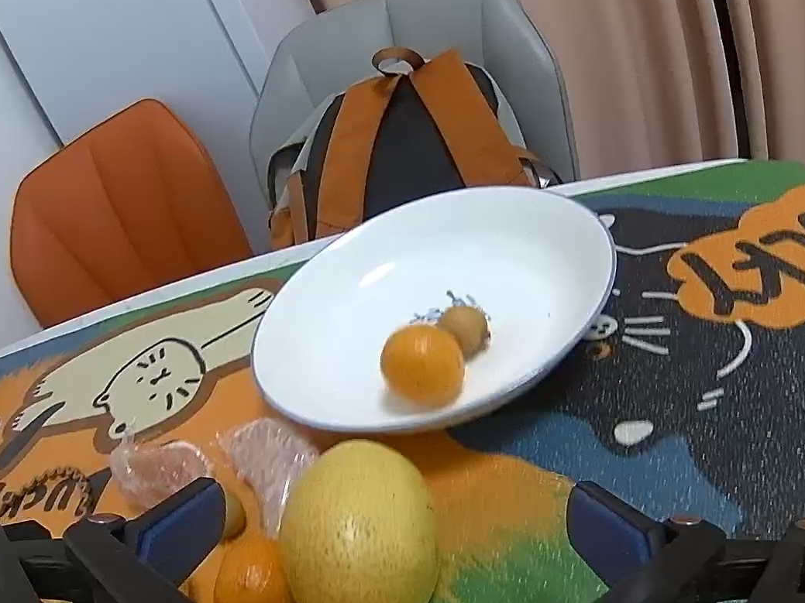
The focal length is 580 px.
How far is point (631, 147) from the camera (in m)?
1.377
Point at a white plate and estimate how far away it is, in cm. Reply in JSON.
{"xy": [533, 256], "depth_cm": 33.3}
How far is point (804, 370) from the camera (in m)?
0.218
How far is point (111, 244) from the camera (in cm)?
104.6
